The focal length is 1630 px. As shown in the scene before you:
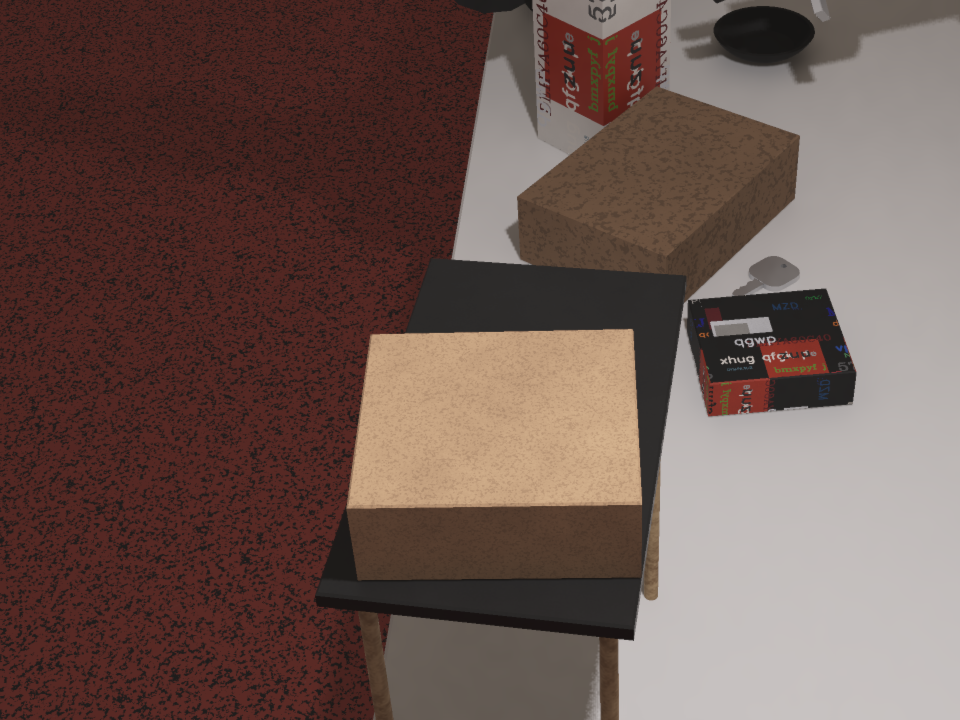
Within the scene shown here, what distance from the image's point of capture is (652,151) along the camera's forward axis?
1.048 m

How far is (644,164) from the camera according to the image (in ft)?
3.404

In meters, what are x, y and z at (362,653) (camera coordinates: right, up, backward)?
(-0.115, -0.287, -1.594)

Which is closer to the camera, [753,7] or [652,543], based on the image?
[652,543]

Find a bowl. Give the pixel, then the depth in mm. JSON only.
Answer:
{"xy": [764, 33], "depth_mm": 1245}

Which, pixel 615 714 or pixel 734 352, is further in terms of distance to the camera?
pixel 734 352

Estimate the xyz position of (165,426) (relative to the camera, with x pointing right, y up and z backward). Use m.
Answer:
(-0.360, -0.076, -1.861)

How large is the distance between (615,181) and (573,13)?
0.122m

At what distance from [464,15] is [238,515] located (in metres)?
1.091

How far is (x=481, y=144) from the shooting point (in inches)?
45.61

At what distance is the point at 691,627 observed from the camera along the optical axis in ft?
2.675

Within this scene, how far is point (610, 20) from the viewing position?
1.050 metres

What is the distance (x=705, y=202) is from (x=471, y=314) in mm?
337

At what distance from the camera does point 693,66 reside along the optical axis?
122.2 centimetres

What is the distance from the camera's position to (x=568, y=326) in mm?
697

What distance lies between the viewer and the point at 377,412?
0.605 meters

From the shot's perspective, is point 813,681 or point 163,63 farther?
point 163,63

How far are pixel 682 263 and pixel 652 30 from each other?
0.622 ft
